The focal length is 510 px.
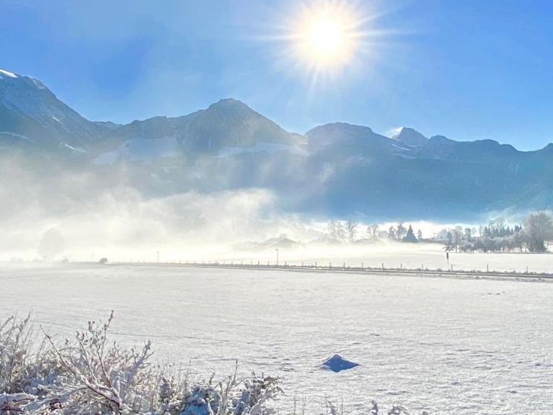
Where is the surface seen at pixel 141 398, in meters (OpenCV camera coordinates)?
(-2.18, 3.09, 8.21)

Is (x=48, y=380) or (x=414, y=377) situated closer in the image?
(x=48, y=380)

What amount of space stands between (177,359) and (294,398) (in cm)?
597

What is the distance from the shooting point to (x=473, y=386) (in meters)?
12.0

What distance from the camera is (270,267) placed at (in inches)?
2990

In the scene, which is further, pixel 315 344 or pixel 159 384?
pixel 315 344

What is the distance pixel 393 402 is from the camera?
35.5 ft

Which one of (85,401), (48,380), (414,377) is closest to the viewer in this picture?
(85,401)

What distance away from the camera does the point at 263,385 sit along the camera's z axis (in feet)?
25.2

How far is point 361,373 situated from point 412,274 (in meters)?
42.7

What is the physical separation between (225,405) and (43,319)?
22.7 meters

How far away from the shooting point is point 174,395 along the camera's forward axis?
26.4 ft

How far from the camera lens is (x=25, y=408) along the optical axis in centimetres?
858

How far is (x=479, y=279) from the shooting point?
152ft

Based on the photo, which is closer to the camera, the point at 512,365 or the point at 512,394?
the point at 512,394

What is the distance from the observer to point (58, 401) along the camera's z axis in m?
8.80

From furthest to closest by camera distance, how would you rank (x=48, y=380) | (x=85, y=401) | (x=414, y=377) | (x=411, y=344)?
(x=411, y=344), (x=414, y=377), (x=48, y=380), (x=85, y=401)

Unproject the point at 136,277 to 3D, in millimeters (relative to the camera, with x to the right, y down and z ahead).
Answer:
(-17827, 9014, 65432)

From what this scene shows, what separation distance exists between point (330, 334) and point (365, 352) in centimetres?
394

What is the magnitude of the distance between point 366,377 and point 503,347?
6.00m

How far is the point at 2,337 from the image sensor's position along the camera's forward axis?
1194cm

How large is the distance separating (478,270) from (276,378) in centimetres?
5886

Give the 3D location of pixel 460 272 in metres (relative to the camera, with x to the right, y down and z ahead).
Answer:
(18.75, 6.65, 51.96)
